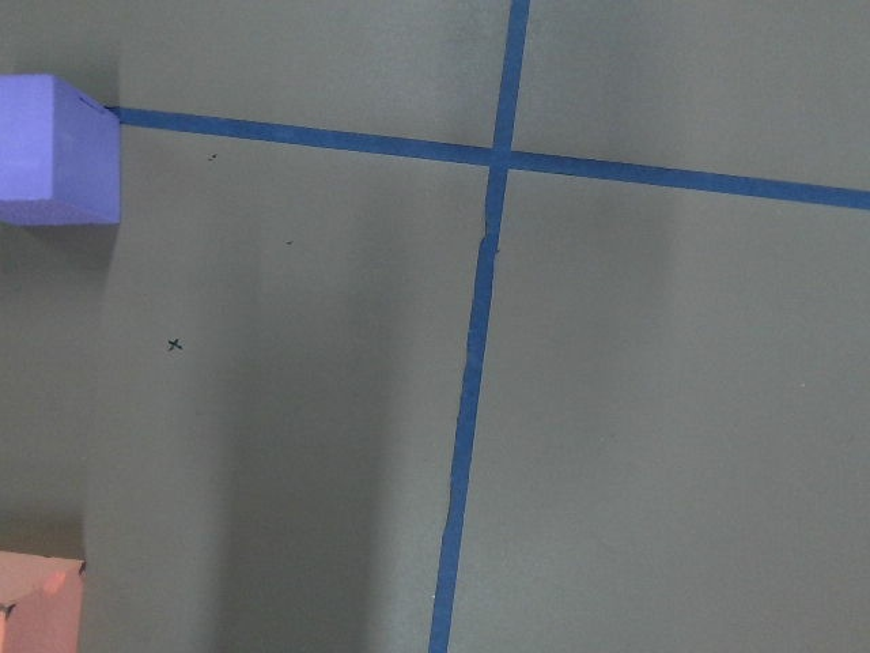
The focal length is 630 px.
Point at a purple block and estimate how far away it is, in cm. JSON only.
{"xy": [59, 136], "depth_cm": 29.7}
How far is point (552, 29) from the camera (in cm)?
35.0
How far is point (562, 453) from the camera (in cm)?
34.3
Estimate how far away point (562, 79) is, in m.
0.349
